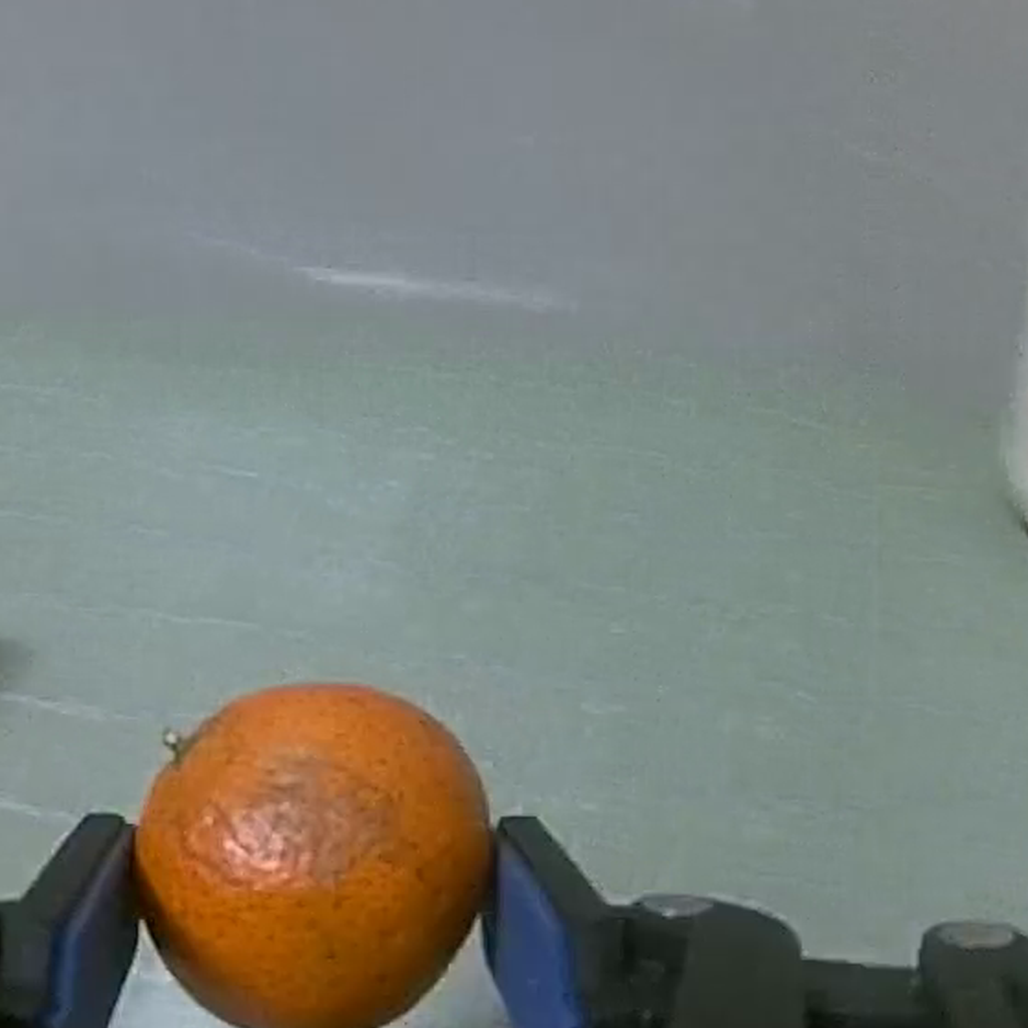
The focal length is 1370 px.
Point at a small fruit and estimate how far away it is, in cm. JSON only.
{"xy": [309, 845], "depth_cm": 12.2}
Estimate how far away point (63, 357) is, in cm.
51.1
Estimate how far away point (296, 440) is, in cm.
42.9
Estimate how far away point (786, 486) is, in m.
0.383
